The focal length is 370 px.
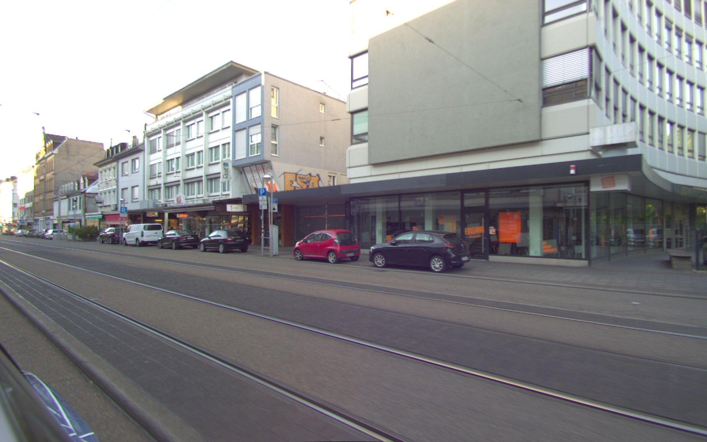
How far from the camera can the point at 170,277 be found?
10587 mm

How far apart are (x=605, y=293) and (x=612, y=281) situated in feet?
7.14

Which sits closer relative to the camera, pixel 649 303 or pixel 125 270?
pixel 649 303

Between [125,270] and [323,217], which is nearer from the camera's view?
[125,270]

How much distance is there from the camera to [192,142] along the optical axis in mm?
35079

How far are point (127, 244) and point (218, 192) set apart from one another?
10.0 meters

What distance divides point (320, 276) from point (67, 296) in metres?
6.38

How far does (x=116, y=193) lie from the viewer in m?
48.1

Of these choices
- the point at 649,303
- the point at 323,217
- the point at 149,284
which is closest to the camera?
the point at 649,303

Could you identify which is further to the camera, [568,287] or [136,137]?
[136,137]

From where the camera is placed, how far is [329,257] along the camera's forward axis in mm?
16498

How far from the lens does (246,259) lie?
1922 cm

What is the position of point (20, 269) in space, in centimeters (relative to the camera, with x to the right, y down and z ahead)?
(-1161, 171, 1304)

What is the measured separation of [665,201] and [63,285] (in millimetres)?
29798

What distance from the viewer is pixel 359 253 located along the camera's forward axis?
16.9m

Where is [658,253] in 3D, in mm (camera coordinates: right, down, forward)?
(17038, 1829, 20175)

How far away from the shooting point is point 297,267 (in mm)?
14854

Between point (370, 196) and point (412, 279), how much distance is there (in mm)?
9815

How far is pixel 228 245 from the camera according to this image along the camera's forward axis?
22416 mm

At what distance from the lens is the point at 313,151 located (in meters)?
30.5

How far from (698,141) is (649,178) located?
18.0m

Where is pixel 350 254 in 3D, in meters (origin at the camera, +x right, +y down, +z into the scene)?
(0.12, 1.51, 16.50)

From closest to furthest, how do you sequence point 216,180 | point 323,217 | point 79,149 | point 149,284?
point 149,284, point 323,217, point 216,180, point 79,149
